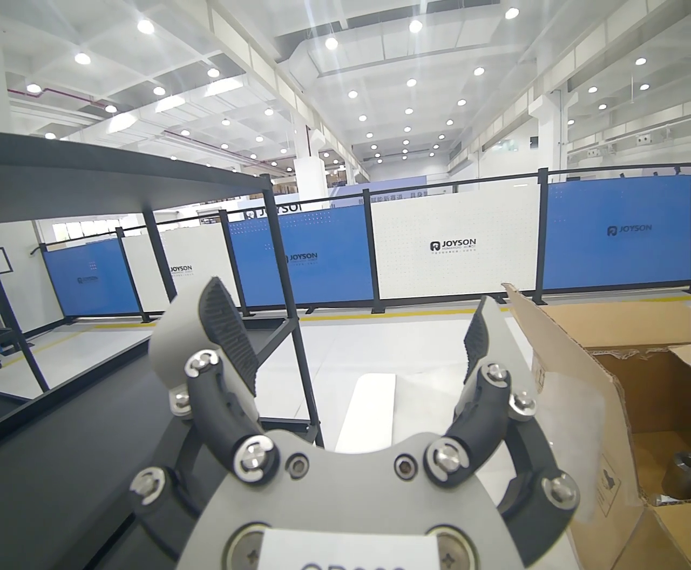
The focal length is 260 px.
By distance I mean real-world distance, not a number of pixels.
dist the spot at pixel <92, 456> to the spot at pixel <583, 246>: 2.94 meters
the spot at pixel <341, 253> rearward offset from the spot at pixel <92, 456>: 2.19 meters
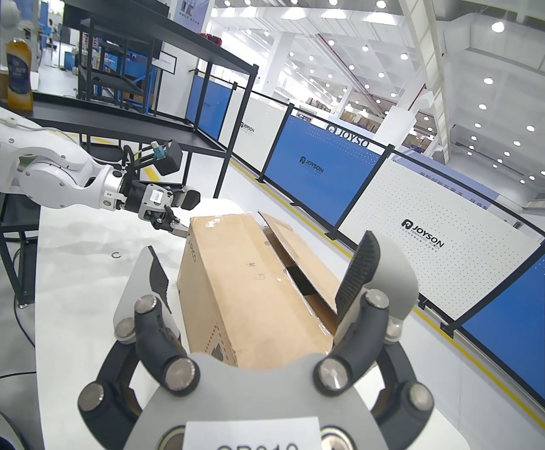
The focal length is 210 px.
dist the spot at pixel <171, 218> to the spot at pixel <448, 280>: 2.42 meters
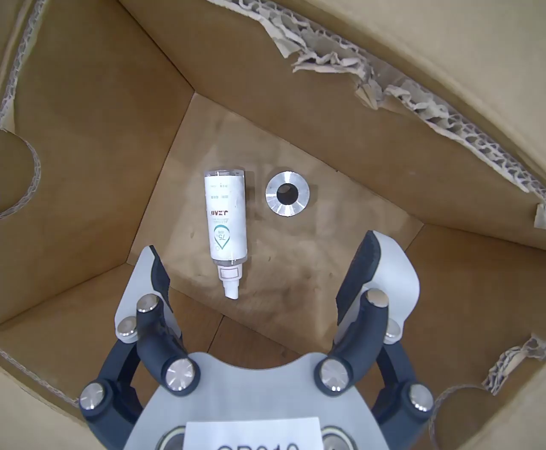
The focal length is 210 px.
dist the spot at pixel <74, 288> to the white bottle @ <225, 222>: 0.16 meters
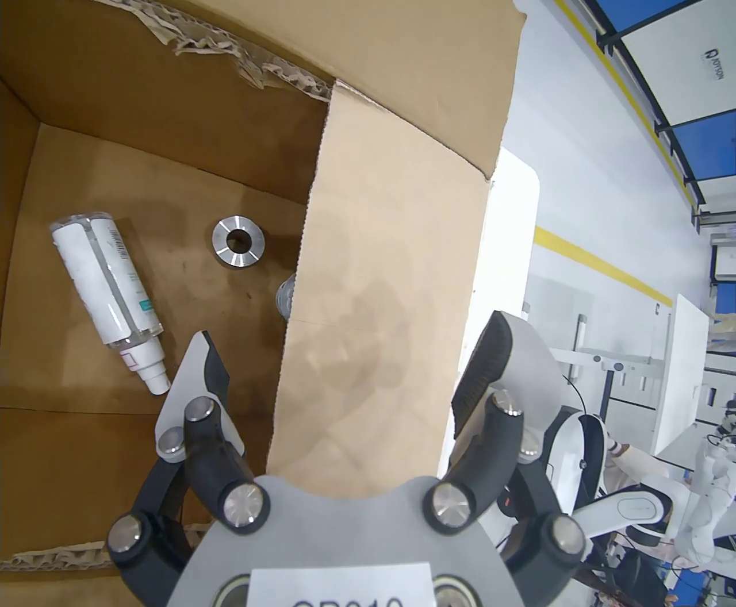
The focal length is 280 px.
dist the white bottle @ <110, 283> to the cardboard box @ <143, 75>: 0.14 meters
